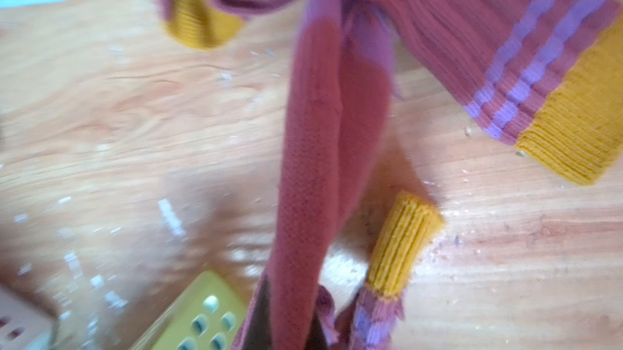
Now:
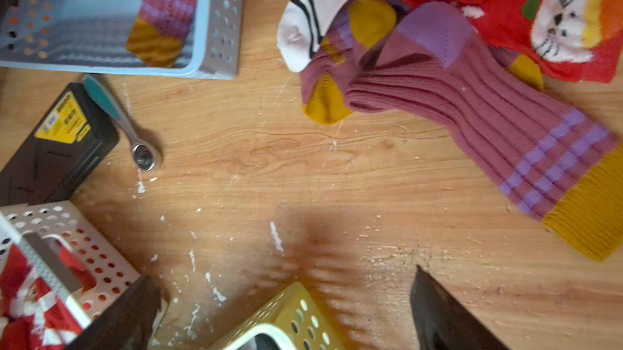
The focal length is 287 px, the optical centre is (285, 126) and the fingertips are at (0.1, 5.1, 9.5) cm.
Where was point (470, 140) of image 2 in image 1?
[422, 31]
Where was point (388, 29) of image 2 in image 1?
out of view
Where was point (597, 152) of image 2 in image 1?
[591, 30]
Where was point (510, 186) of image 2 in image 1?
[479, 102]
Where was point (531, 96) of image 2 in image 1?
out of view
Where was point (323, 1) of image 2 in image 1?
out of view
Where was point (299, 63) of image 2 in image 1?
out of view
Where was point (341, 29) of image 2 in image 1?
out of view
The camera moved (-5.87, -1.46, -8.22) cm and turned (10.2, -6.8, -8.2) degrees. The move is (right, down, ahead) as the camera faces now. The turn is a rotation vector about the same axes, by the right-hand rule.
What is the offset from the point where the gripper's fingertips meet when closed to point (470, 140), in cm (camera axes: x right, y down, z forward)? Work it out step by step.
Match in image 1: (422, 31)
Lens distortion: small, but non-square pixels can throw off triangulation
Estimated depth ≈ 20.5 cm
Right of the camera = (x - centre x) * depth / focal length = (470 - 285) * 20.5 / 287 = 13.2 cm
Down from the camera = (y - centre y) * depth / focal length = (140 - 126) * 20.5 / 287 = 1.0 cm
Offset = (right, down, depth) - fingertips = (13.2, 1.0, 20.5) - (0.1, 5.1, 9.5) = (13.1, -4.1, 11.0) cm
Between the fingers? no
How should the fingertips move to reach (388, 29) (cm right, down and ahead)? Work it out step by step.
Match in image 1: out of view, so can't triangulate
Estimated depth ≈ 22.2 cm
Right of the camera ≈ 8.0 cm
Down from the camera ≈ -7.0 cm
Offset = (right, down, depth) - fingertips = (8.0, -7.0, 22.2) - (0.1, 5.1, 9.5) = (7.9, -12.1, 12.7) cm
Between the fingers? no
